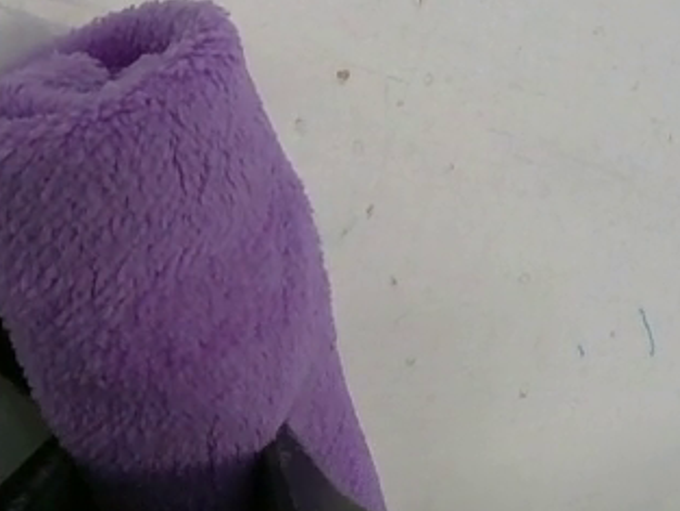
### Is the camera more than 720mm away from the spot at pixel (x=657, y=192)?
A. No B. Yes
A

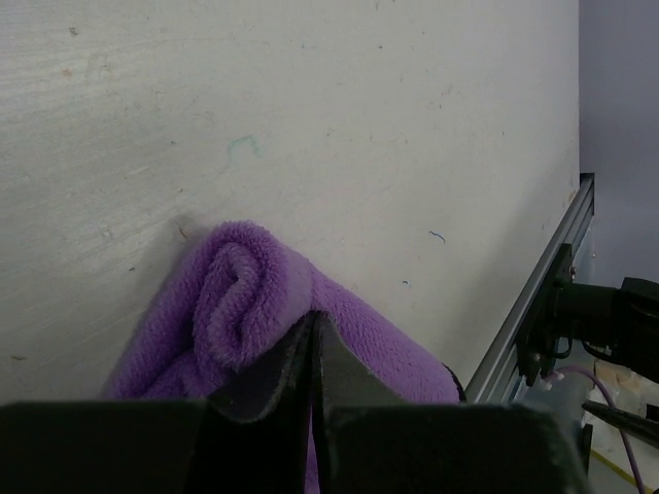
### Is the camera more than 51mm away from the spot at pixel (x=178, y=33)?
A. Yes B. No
A

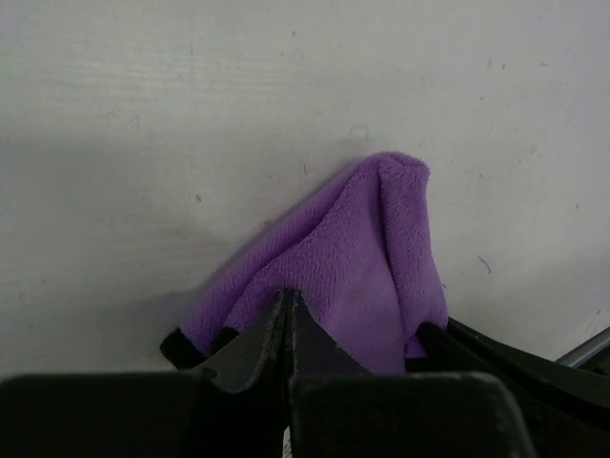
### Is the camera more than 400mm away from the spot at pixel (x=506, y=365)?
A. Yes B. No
B

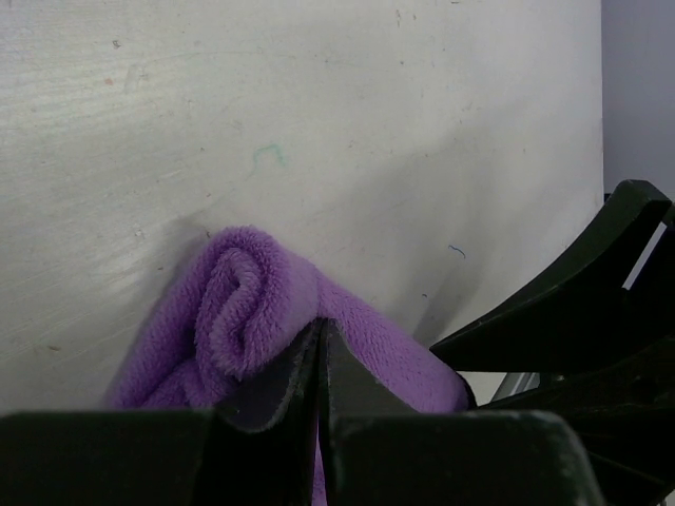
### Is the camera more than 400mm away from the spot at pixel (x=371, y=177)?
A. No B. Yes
A

